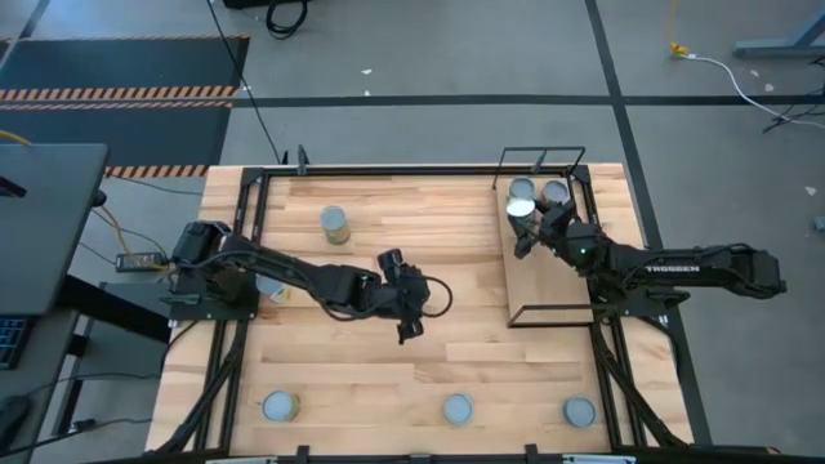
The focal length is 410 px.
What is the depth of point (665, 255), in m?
0.810
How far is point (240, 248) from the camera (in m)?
0.651
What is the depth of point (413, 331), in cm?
80.9
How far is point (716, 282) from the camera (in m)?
0.801
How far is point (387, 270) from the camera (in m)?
0.861
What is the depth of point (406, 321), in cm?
81.8
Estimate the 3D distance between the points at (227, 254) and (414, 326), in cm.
37.1
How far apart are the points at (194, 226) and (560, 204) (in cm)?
76.1
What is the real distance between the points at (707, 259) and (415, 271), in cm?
54.5
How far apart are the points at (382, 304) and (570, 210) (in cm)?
50.8
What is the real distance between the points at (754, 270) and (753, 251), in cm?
3.9
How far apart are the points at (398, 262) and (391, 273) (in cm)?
3.3
